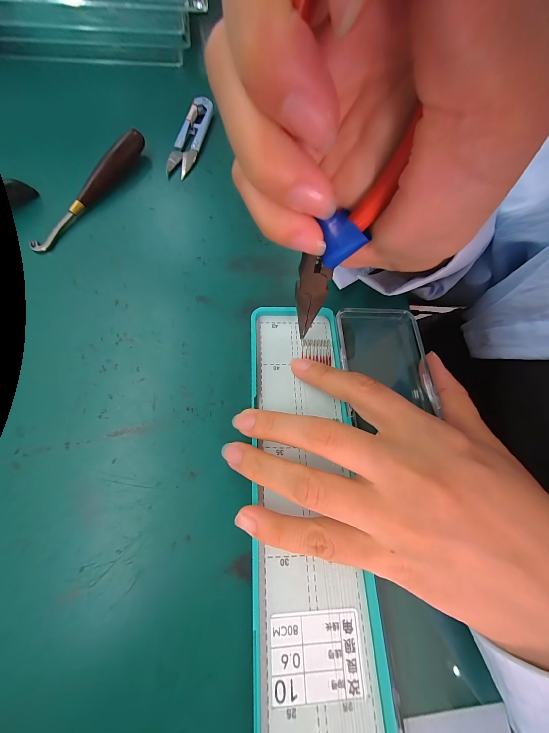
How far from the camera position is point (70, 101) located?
30.0 centimetres

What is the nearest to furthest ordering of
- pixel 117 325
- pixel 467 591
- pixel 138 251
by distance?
pixel 467 591
pixel 117 325
pixel 138 251

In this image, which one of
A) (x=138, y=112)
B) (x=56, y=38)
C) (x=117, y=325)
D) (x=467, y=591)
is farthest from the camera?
(x=138, y=112)

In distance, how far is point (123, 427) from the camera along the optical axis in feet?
0.458

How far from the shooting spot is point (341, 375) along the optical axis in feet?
0.438

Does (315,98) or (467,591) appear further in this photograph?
(467,591)

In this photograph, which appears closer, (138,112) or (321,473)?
(321,473)

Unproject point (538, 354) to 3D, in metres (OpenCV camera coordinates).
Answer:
(0.159, -0.007, 0.151)

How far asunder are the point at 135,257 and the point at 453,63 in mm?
193

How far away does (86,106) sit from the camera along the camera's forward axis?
0.307 m

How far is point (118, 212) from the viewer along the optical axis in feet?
0.641

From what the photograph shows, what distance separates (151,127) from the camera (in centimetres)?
33.9

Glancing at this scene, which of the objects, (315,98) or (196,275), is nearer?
(315,98)

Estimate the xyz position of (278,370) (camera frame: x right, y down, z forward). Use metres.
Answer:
(0.003, 0.003, 0.155)

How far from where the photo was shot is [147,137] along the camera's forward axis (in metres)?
0.350

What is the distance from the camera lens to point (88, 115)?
315mm

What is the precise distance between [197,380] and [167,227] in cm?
13.0

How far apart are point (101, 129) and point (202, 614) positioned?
88.7 cm

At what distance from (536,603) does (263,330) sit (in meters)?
0.164

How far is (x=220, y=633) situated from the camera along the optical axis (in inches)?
20.68

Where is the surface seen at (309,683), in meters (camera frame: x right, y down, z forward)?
(0.015, 0.132, 0.105)

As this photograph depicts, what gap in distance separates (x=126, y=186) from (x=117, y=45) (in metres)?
0.202

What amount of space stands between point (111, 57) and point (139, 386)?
1.236ft
